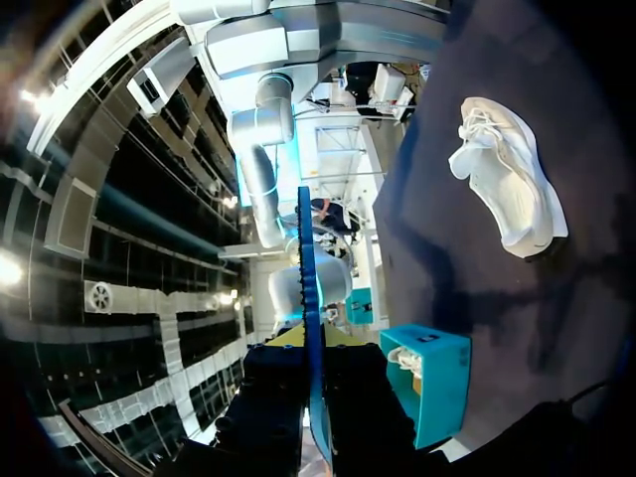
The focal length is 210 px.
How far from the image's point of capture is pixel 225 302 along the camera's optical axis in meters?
6.021

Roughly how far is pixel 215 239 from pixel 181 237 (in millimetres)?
1551

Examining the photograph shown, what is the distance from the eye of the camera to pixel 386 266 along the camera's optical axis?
1.021 metres

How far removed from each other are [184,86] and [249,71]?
189.39 inches

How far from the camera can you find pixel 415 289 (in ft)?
2.235

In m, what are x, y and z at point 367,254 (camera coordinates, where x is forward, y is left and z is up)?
(1.637, -0.405, -0.093)

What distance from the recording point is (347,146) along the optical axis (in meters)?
3.338

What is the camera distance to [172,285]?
154.92 inches

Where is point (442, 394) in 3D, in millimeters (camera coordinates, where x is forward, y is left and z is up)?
(324, -292, -348)

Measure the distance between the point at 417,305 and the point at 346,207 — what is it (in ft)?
11.260

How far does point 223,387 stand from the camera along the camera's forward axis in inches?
189.55

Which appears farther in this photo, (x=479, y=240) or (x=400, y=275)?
(x=400, y=275)

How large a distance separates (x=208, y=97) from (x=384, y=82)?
4.873 m

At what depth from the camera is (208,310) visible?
5101mm

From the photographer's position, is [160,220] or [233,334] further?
[233,334]

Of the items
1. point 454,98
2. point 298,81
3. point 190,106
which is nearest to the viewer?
point 454,98

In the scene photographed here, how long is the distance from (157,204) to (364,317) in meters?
4.405

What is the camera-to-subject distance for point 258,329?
6915 mm

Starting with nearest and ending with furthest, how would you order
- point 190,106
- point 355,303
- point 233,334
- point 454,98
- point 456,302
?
point 454,98
point 456,302
point 355,303
point 190,106
point 233,334

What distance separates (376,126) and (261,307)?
21.403 feet

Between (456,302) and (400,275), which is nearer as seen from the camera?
(456,302)

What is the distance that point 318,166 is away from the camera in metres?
3.601

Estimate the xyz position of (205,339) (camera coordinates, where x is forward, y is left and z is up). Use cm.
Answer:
(467.6, 298.8, -259.2)
